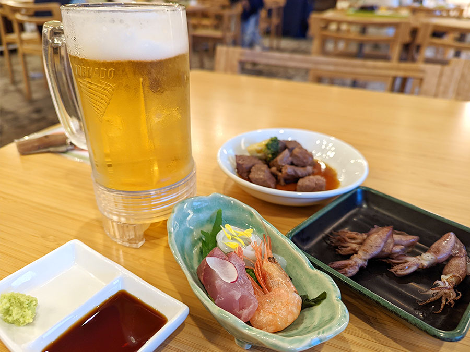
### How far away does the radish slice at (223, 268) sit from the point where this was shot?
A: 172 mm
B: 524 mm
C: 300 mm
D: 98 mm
C

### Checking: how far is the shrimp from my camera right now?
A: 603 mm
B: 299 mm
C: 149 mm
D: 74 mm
B

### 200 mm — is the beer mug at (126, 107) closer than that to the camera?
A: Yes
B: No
B

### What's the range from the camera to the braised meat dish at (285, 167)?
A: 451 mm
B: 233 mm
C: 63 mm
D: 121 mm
A

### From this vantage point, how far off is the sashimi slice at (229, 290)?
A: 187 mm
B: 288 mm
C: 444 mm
B

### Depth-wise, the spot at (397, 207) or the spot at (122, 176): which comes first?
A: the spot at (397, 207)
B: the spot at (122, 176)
B

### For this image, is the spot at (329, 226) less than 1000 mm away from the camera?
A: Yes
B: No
A

